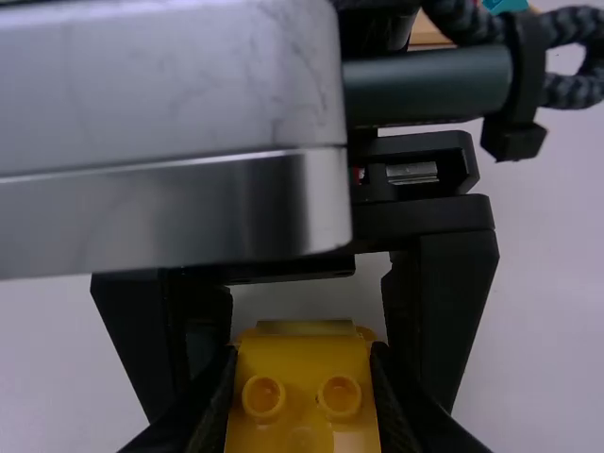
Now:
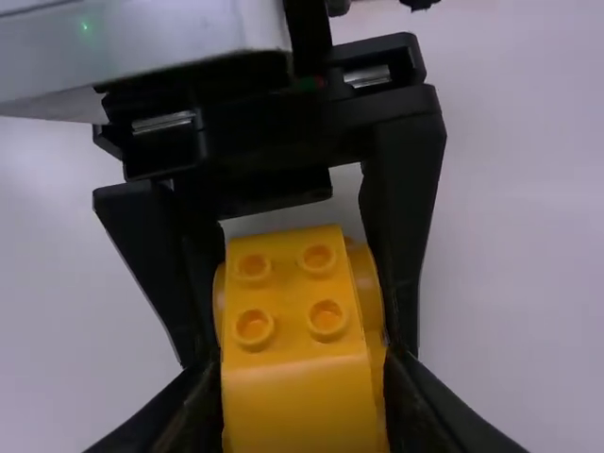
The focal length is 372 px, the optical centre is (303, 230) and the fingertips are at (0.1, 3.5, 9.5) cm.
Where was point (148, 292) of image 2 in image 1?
[131, 376]
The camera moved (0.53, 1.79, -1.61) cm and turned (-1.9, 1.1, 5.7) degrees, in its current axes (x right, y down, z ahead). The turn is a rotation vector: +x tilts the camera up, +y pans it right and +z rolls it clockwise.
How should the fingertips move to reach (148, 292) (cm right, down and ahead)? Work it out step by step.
Same point in image 1: (131, 376)
Lens distortion: small
Corrected for the turn = (131, 376) rotated by (1.9, -1.1, -5.7) degrees = (139, 380)
Parallax in y = 380 − 292 = 88 px
Pixels from centre = 380 − 230 = 150 px
Depth = (focal length × move down − pixels from centre × move ahead) / parallax = (372 × 1.79 − 150 × (-1.61)) / 88 = (665.88 − (-241.5)) / 88 = 907.38 / 88 = 10.3 cm
Right of the camera = (x − centre x) × depth / focal length = (148 − 303) × 10.3 / 372 = -4.3 cm
Down from the camera = (y − centre y) × depth / focal length = (292 − 230) × 10.3 / 372 = 1.7 cm
From the fingertips = (right, down, depth) − fingertips = (-4.3, 1.7, 10.3) − (0.1, 3.5, 9.5) = (-4.4, -1.8, 0.8) cm
If I closed now, would that point be between the fingertips? maybe
